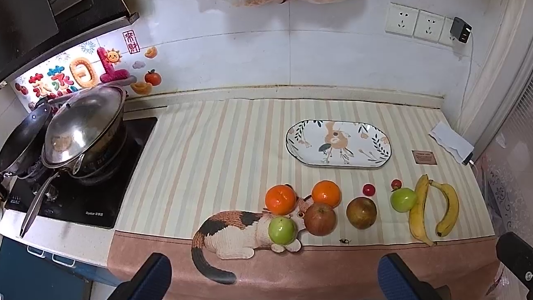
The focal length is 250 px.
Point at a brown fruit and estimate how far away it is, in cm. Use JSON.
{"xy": [361, 210], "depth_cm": 48.4}
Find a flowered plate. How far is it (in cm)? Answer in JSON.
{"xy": [336, 144], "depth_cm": 64.8}
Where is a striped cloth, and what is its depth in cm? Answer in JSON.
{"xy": [210, 156], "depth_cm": 64.9}
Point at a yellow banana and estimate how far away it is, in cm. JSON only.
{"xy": [416, 216], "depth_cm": 49.5}
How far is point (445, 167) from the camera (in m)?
0.598
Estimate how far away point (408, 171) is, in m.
0.598
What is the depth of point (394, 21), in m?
0.524
